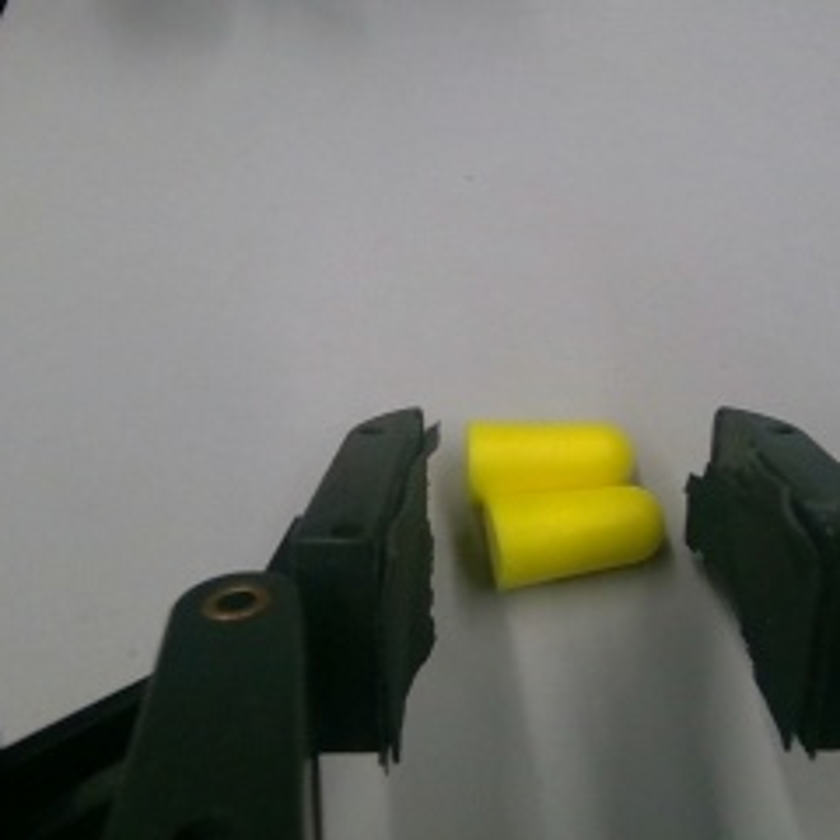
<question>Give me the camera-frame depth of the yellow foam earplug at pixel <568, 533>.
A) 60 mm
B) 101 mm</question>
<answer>B</answer>
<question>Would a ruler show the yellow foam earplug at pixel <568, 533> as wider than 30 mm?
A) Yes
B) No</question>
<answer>B</answer>
